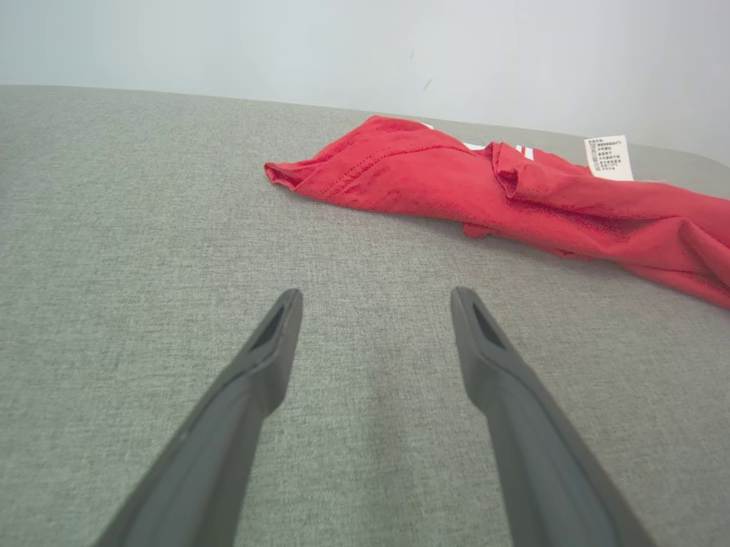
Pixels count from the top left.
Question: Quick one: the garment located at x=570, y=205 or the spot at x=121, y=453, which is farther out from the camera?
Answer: the garment located at x=570, y=205

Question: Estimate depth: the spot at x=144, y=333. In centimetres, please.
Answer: roughly 15.4 centimetres

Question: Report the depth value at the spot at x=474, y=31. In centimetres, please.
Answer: roughly 54.7 centimetres

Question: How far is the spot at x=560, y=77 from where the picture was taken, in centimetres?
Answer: roughly 60.8 centimetres

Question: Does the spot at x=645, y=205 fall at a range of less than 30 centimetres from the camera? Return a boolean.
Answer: true

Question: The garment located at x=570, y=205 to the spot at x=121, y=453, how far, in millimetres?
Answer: roughly 247 millimetres

